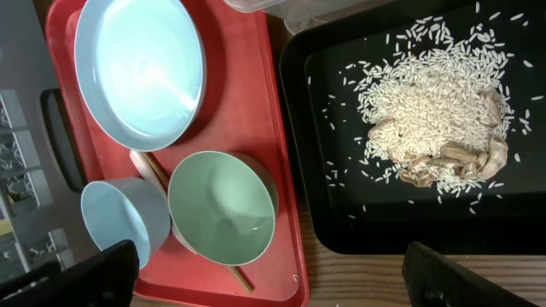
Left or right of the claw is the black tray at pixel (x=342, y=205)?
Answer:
right
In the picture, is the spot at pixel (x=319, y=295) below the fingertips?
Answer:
yes
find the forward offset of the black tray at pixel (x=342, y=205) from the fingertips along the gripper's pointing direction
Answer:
152 millimetres
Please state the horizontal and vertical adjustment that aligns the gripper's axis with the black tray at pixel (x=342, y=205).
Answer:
right by 69 millimetres, down by 87 millimetres
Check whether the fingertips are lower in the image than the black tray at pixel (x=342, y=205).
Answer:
yes
